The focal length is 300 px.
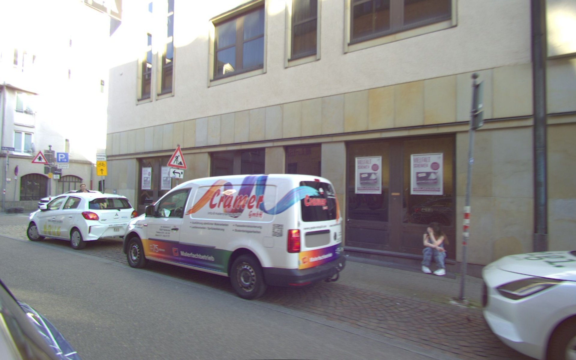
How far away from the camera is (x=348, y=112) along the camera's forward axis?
24.0 feet

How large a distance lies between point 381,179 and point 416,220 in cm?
115

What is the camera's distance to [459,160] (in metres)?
6.00

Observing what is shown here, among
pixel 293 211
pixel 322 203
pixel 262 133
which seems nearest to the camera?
pixel 293 211

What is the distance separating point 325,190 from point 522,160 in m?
3.86

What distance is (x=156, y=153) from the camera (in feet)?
37.7

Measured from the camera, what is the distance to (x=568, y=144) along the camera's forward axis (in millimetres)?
5119

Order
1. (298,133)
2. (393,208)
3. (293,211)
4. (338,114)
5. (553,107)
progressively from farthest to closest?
(298,133)
(338,114)
(393,208)
(553,107)
(293,211)

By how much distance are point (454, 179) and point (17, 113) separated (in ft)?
87.2

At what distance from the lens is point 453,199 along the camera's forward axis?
20.3 feet

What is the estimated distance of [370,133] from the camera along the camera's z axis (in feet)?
22.8

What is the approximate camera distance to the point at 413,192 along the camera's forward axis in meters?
6.53

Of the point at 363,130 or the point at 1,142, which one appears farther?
the point at 1,142

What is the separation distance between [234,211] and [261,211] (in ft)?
1.77

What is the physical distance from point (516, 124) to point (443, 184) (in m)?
1.62

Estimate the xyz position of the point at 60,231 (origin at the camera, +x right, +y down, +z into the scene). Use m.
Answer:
(-6.08, 1.40, 8.15)

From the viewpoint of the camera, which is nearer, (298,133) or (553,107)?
(553,107)

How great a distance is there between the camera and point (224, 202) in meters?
4.66

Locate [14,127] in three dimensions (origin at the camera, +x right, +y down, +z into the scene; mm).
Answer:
(-17834, -3312, 19813)

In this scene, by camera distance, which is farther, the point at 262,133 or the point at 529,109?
the point at 262,133

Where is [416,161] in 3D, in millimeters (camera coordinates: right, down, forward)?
(2902, -380, 6549)

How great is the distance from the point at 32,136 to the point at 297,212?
80.6 ft

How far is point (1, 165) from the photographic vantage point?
19242 millimetres
